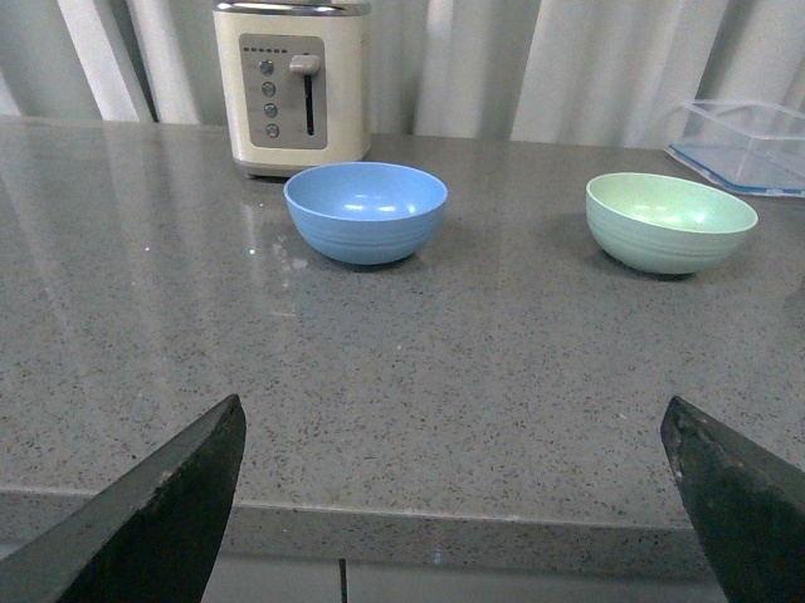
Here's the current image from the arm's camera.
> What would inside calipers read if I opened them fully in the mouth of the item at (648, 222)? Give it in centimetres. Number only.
12
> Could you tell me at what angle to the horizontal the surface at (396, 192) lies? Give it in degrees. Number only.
76
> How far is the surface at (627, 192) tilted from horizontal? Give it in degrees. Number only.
65
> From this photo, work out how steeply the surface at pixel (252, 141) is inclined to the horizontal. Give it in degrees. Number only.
89
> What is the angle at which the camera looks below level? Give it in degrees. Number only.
31
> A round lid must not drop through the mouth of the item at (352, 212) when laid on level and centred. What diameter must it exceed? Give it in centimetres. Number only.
13
